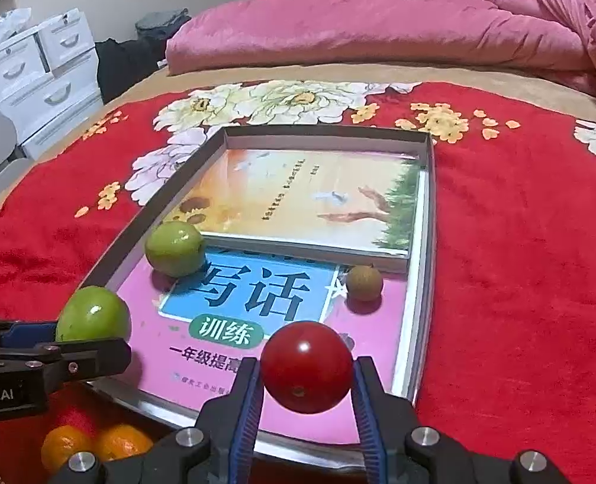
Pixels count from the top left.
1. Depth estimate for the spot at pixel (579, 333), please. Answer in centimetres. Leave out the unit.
17.2
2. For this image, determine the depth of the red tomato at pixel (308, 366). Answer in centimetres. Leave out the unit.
10.3
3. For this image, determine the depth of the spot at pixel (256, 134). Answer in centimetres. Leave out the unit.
38.4
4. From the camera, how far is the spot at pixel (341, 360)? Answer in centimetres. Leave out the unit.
10.8
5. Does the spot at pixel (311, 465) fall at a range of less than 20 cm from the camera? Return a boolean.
True
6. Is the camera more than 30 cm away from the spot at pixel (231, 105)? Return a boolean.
True
